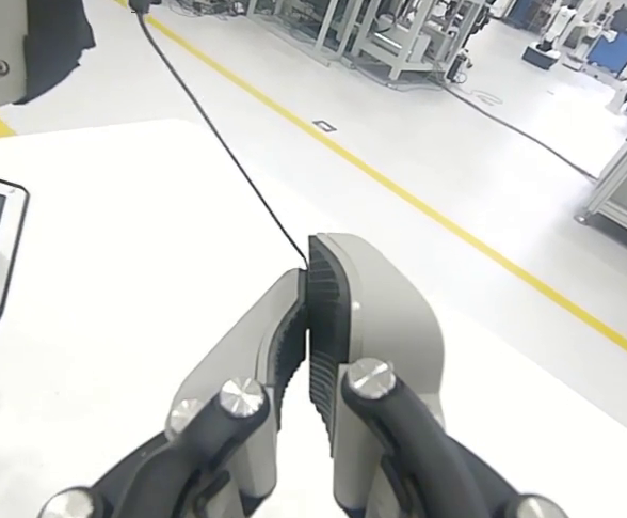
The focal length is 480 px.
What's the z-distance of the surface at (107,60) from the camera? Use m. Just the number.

2.46

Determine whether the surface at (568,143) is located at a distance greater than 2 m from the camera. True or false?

True

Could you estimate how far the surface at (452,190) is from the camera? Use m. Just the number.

2.73

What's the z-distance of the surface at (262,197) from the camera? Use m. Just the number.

0.62

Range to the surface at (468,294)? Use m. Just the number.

1.98

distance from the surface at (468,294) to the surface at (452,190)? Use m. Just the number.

0.93

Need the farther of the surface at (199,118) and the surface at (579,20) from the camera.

surface at (579,20)

